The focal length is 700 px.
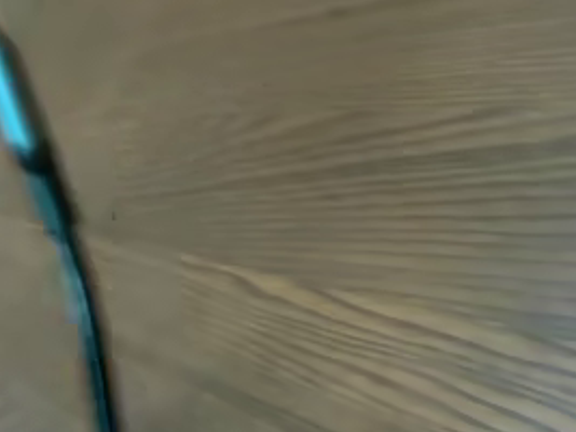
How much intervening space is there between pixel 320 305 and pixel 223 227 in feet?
0.393

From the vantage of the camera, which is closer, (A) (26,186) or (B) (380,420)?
(B) (380,420)

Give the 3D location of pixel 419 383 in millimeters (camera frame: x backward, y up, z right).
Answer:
(-347, -81, 63)

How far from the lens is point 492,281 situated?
0.345 metres

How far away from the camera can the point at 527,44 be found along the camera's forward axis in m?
0.394

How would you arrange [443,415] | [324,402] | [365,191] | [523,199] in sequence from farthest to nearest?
1. [365,191]
2. [324,402]
3. [523,199]
4. [443,415]

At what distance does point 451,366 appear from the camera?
0.341m

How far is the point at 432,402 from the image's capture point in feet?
1.109

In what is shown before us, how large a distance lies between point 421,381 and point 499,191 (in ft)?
0.341

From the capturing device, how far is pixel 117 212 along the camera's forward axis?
1.991 ft

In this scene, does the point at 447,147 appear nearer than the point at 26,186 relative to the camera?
Yes

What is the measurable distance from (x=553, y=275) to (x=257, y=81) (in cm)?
30.0

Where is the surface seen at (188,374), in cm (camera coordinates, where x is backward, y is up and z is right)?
(-45.8, -10.3, -6.5)

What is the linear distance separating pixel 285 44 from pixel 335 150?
134 mm

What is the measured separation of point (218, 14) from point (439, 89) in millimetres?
296

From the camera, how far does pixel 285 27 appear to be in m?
0.561

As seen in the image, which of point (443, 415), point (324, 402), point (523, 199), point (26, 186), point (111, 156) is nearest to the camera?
point (443, 415)

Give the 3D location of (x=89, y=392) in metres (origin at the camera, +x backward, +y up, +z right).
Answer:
(-0.519, -0.131, -0.149)

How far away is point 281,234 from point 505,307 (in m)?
0.165

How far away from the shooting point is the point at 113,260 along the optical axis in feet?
1.896

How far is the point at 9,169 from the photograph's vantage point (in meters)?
0.823

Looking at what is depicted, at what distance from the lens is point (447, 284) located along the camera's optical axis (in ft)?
1.184

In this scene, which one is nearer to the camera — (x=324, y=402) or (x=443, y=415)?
(x=443, y=415)
